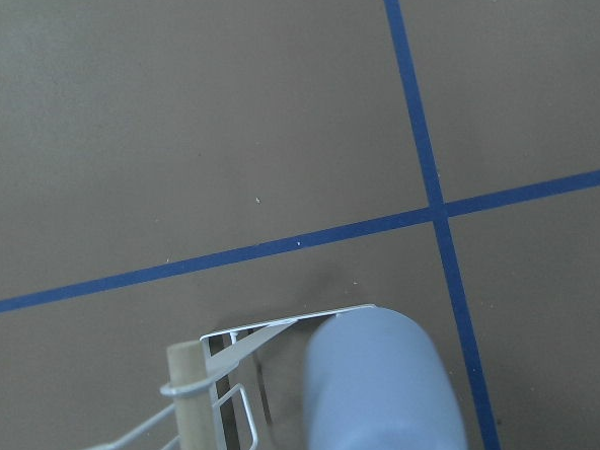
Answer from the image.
The depth of the spot at (79, 299) is 38.3 centimeters.
As for the spot at (91, 260) and the spot at (419, 229), the farther away is the spot at (91, 260).
The distance between the lens and the spot at (504, 348) is 31.5 centimeters.
The z-distance from the camera to the spot at (565, 385) is 30.6 centimeters.
